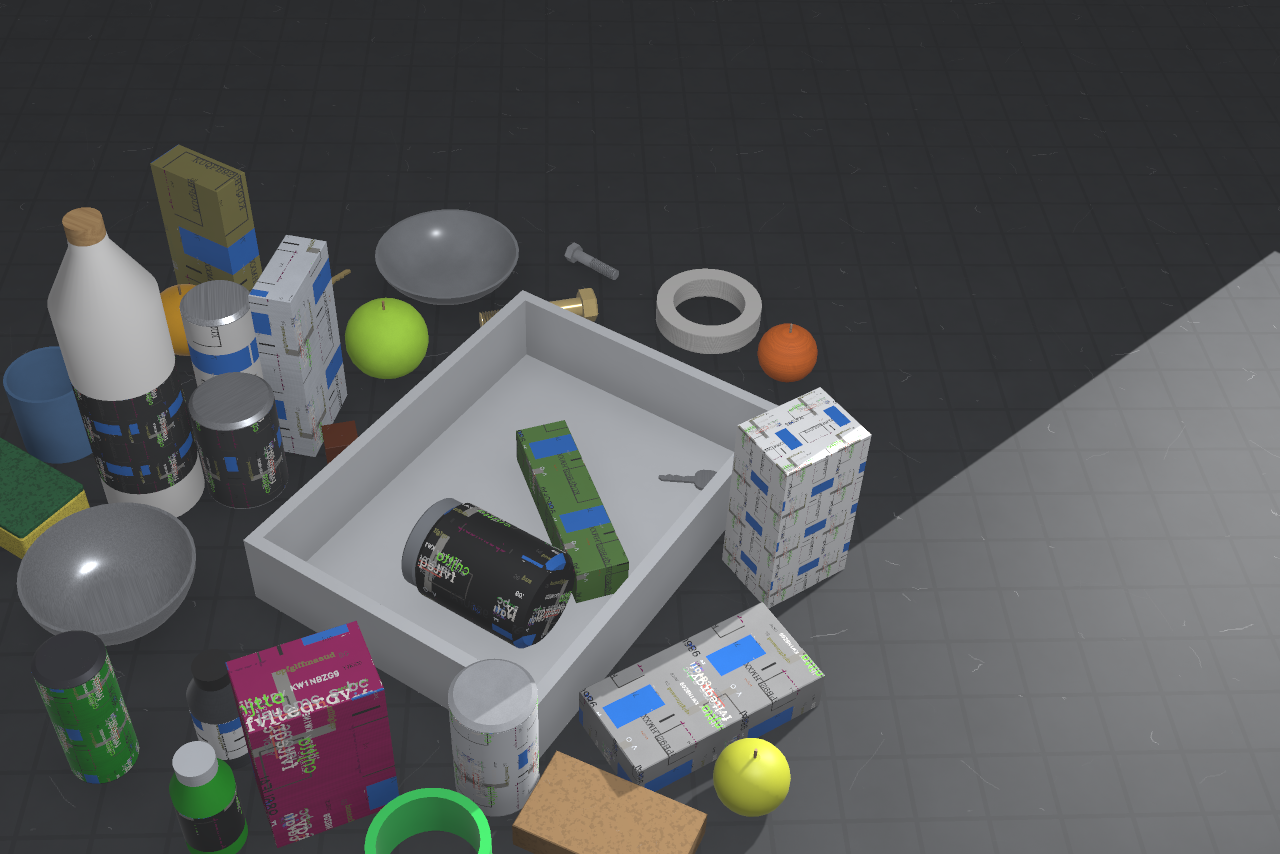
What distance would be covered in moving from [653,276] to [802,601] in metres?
0.466

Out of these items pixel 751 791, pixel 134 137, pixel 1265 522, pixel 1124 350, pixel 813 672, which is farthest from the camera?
pixel 134 137

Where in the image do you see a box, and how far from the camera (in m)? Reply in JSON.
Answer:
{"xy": [206, 218], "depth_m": 1.490}

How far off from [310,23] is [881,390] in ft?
3.156

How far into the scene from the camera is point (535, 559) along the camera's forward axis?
1.251m

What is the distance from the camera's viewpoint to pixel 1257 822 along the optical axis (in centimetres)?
120.5

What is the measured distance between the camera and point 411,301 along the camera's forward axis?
1.618 meters

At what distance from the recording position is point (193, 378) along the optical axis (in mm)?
1522

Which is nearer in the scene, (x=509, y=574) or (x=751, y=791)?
(x=751, y=791)

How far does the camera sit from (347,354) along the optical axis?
1.555m

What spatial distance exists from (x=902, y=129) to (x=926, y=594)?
2.432 ft

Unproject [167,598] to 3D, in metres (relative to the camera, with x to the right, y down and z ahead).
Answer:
(-0.408, 0.148, 1.315)

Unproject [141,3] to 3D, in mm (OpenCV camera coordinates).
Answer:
(-665, -565, 2032)

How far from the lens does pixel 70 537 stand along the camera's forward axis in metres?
1.323

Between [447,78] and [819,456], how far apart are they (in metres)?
0.923

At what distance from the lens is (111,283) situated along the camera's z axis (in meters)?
1.215

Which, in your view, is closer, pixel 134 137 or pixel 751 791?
pixel 751 791

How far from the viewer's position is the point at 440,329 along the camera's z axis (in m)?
1.588
